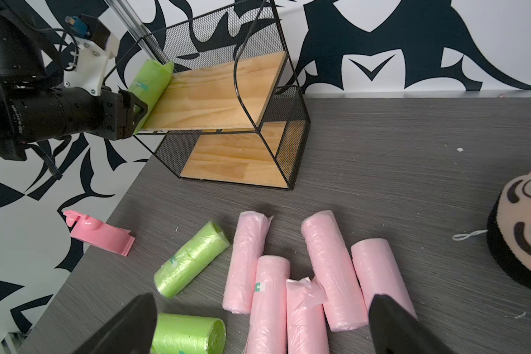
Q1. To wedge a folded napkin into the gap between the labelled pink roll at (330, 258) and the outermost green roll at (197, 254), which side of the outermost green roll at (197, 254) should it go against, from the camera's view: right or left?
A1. Right

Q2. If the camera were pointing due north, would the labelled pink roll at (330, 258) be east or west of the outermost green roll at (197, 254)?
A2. East

